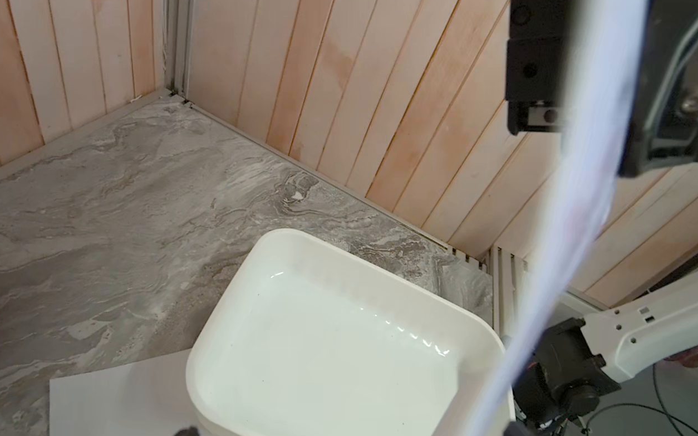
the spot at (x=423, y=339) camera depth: 52.0 cm
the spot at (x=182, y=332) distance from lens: 42.0 cm
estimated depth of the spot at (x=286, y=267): 50.2 cm
